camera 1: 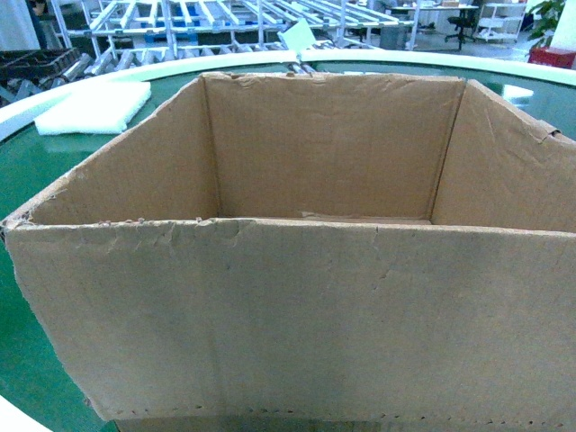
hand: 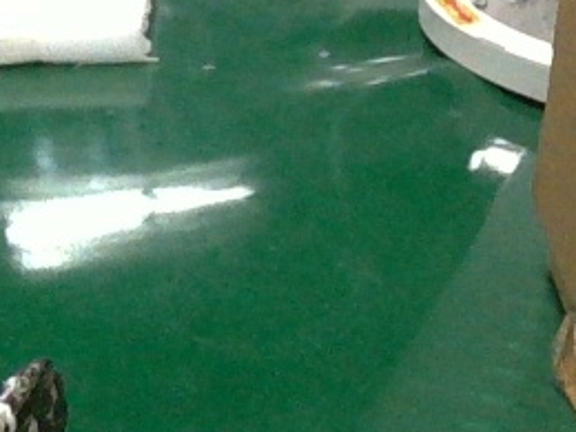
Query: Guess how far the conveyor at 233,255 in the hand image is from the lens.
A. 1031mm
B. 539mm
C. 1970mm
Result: B. 539mm
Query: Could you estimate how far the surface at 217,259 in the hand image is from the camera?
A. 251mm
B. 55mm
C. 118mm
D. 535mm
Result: D. 535mm
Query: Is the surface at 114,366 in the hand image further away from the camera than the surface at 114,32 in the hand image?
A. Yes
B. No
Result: B. No
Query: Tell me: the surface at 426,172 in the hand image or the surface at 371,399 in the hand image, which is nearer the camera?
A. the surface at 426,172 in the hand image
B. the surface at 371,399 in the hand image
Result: B. the surface at 371,399 in the hand image
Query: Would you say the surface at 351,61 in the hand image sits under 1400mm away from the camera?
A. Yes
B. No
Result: A. Yes
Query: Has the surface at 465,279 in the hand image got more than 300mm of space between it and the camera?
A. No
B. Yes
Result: B. Yes
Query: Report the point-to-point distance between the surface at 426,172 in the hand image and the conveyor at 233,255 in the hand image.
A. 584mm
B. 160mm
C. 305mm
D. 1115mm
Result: B. 160mm
